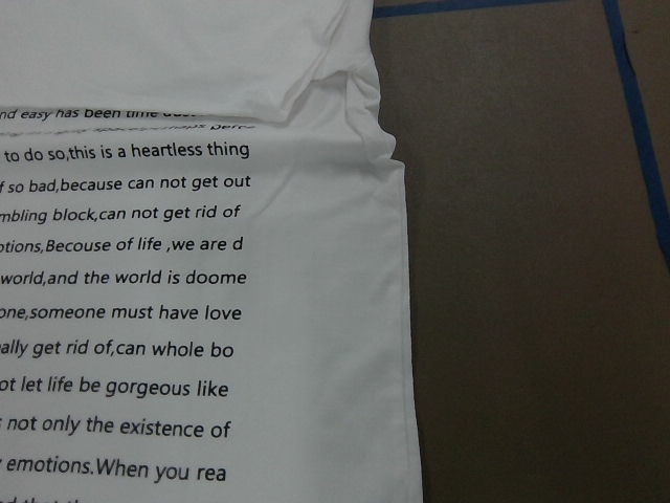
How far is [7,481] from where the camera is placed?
0.915 feet

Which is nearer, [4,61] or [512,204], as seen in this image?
[512,204]

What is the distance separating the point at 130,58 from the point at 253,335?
0.780 ft

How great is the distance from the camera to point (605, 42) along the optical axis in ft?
1.083

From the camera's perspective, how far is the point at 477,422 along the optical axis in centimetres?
26.3

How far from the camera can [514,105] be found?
0.322 meters

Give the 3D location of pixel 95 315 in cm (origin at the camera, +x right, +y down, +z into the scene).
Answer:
(-15.2, 4.2, 30.6)

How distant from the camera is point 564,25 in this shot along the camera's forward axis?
1.108 ft

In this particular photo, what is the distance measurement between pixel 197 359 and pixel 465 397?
157 millimetres

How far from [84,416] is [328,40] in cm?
29.6

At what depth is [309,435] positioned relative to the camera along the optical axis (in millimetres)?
269

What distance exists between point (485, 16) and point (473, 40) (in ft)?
0.075

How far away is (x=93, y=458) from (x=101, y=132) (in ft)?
0.693

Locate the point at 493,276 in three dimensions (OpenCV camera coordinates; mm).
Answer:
(93, 16, 287)

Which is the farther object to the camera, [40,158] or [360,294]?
[40,158]

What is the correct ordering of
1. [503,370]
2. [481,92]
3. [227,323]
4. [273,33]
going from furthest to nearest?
[273,33] → [481,92] → [227,323] → [503,370]

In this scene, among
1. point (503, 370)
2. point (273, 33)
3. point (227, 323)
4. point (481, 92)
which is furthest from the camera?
point (273, 33)

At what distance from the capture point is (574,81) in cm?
32.3

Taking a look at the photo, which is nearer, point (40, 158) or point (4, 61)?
point (40, 158)

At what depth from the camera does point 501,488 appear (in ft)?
0.825

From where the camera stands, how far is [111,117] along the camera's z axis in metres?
0.356

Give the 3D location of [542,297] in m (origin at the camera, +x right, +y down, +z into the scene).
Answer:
(0.119, 0.027, 0.280)

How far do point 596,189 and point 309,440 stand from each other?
0.227m
